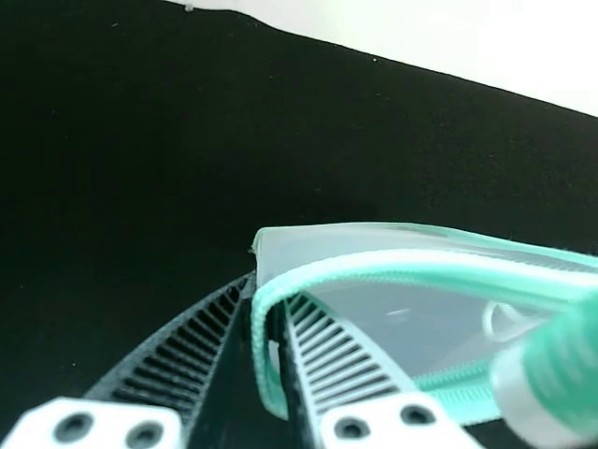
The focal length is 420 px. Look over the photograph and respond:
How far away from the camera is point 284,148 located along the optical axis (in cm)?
31.8

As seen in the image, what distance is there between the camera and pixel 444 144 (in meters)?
0.34

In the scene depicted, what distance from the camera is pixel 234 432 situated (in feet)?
0.85

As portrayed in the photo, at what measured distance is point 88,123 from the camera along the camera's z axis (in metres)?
0.30

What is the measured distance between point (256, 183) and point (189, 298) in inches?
3.64

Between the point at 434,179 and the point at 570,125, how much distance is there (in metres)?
0.14

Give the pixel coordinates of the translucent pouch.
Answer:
[402,310]

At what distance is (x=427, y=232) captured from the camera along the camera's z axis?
31.4cm

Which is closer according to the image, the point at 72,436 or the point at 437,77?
the point at 72,436

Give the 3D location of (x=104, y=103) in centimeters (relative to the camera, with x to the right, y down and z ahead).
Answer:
(-13.2, -8.3, 30.5)

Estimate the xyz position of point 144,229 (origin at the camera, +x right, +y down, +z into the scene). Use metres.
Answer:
(-0.097, 0.007, 0.285)

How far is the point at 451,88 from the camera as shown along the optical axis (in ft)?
1.17

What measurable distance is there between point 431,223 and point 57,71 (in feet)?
0.97

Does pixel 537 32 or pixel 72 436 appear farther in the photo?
pixel 537 32

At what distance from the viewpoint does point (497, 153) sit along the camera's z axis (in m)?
0.35

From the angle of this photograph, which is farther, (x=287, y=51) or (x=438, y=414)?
(x=287, y=51)

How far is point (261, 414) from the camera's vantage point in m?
0.26

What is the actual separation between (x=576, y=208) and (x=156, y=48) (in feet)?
1.16
